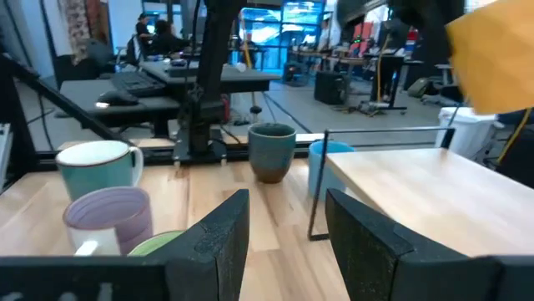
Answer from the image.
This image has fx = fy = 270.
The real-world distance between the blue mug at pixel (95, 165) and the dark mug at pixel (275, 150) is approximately 0.30 metres.
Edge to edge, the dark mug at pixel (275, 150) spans 0.09 metres.
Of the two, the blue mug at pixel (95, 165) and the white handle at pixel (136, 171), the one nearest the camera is the blue mug.
